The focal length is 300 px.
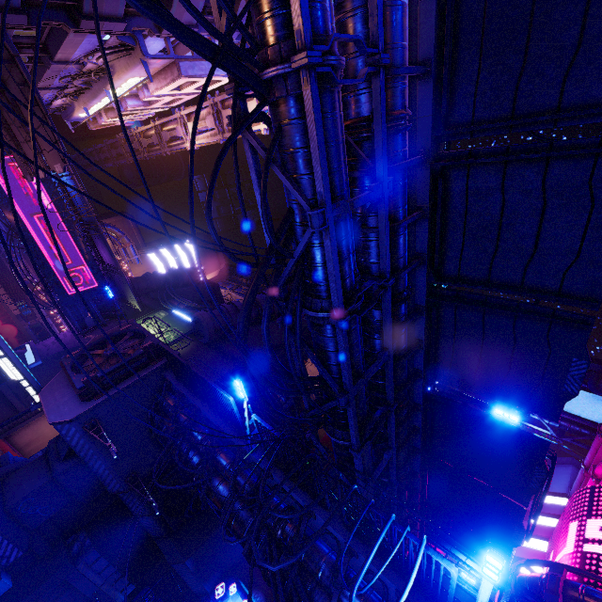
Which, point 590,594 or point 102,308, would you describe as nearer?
point 590,594

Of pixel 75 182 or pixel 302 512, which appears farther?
pixel 75 182

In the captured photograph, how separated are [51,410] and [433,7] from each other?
2054 centimetres

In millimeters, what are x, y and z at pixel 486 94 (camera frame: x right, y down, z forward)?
(4504, -5005, 7297)

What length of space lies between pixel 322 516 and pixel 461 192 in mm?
10282

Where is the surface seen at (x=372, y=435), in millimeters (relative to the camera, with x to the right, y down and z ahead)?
(2454, 4603, 10266)

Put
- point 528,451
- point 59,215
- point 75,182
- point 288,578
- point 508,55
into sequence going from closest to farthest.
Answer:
1. point 508,55
2. point 288,578
3. point 528,451
4. point 75,182
5. point 59,215

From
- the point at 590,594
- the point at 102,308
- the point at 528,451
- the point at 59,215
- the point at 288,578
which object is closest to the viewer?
the point at 288,578

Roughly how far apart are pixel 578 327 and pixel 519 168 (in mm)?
4604

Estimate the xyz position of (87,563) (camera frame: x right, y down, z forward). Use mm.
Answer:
(-11475, 14098, 16141)

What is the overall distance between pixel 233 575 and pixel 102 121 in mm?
35633

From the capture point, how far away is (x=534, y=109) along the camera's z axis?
22.6 feet

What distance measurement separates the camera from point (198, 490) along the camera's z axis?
13.2m

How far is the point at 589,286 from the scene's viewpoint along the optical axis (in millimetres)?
7652

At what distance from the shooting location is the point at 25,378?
16.5m

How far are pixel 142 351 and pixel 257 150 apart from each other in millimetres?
13177

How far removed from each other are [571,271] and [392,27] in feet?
23.9

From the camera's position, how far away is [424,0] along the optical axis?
22.5ft

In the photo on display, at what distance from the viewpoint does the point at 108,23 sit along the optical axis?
10.7 meters

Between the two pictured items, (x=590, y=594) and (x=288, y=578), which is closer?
(x=288, y=578)

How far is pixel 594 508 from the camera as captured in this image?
18.1m

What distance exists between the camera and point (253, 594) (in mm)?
23344

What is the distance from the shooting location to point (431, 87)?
24.7ft
